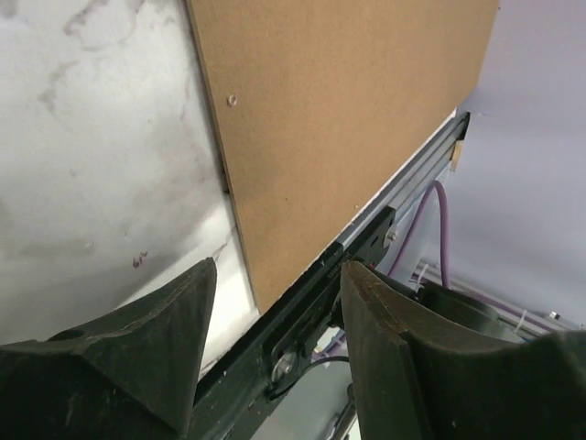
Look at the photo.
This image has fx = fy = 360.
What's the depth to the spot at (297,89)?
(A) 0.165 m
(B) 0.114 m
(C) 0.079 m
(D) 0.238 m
A
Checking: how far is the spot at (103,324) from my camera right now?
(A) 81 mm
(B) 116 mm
A
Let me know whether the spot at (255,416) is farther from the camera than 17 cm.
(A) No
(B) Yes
B
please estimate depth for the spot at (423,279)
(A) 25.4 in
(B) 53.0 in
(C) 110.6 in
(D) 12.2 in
A
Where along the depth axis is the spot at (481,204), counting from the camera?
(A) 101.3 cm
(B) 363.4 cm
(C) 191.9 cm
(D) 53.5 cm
D
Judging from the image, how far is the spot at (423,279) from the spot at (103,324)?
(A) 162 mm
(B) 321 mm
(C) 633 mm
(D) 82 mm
C
